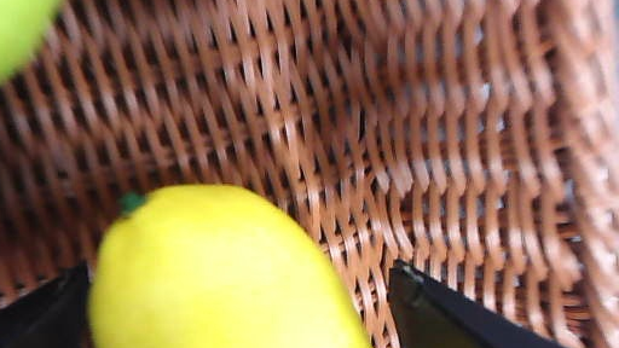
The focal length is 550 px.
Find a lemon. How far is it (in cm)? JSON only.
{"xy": [232, 340], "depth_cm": 10.5}
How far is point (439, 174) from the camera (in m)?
0.152
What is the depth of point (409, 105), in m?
0.151
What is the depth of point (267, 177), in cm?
15.8
